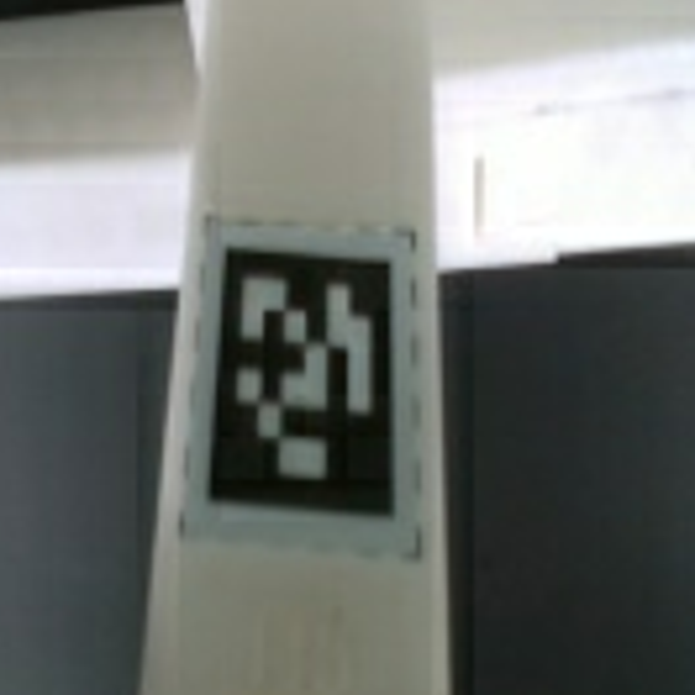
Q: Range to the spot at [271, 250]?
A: approximately 10.3 cm
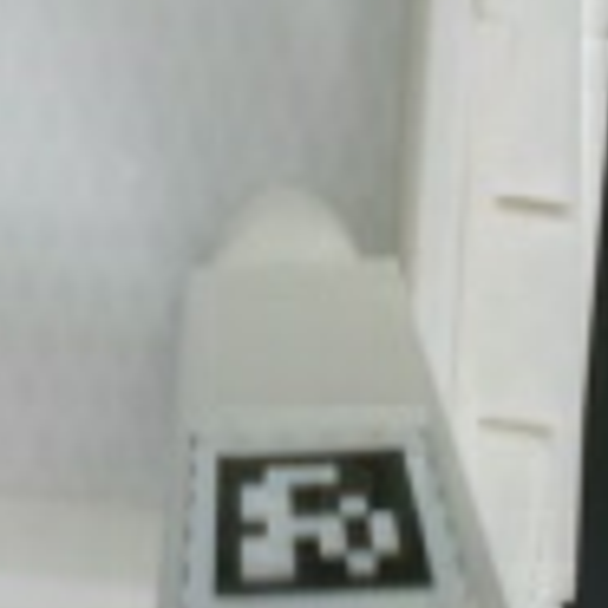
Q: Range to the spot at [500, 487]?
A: approximately 16.5 cm
